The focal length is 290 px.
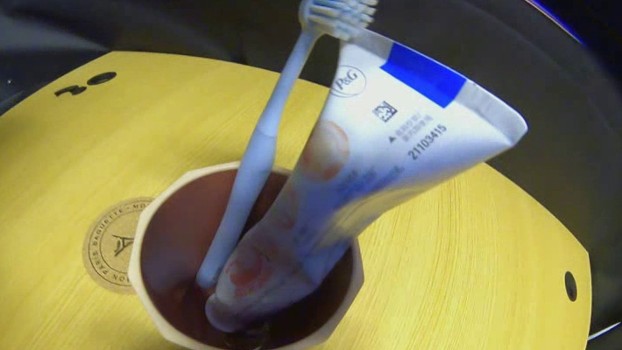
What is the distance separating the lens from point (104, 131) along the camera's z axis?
26.9 cm

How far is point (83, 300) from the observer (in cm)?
13.3

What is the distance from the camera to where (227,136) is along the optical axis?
0.962ft

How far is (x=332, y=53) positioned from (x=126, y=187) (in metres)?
0.32

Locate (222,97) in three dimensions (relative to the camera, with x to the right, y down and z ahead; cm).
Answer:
(-10.9, -12.1, 35.1)

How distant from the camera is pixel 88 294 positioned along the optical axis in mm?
138

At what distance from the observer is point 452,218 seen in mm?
279

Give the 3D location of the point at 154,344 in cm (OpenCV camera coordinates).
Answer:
(-9.7, 12.3, 12.9)

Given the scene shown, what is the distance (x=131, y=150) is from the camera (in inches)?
9.94

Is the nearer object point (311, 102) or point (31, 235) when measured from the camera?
point (31, 235)

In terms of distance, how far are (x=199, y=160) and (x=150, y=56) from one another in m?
0.37

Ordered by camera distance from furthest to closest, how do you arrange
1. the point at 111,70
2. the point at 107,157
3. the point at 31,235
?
the point at 111,70 → the point at 107,157 → the point at 31,235

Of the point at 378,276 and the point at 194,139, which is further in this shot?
the point at 194,139

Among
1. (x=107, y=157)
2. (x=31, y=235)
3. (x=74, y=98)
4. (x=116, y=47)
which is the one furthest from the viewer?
(x=116, y=47)

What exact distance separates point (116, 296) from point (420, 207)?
290 millimetres

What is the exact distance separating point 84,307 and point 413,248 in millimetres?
279

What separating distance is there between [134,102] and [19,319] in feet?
1.08

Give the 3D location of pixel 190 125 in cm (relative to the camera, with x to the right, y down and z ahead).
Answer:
(-13.2, -6.9, 29.7)

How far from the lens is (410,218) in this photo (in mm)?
262

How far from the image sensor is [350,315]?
17.9 centimetres

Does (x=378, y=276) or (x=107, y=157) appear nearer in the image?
(x=378, y=276)

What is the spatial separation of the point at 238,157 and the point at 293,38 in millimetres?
226

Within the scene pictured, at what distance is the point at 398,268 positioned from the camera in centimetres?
21.8
